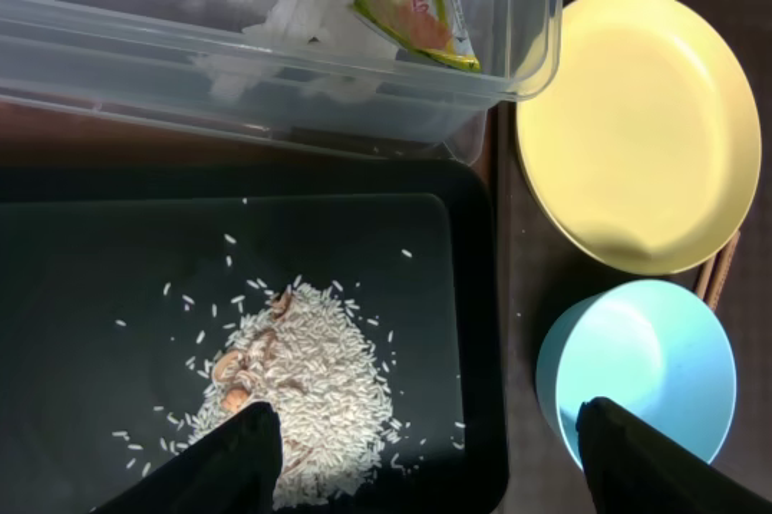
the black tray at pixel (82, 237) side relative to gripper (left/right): Left
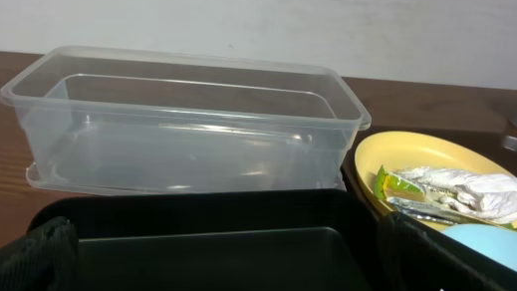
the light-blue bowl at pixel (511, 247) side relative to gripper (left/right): Right
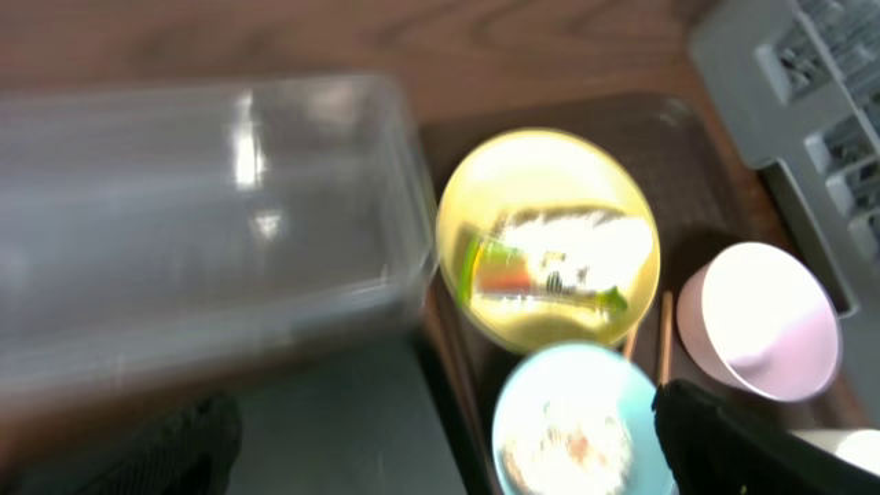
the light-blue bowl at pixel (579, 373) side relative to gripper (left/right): Right
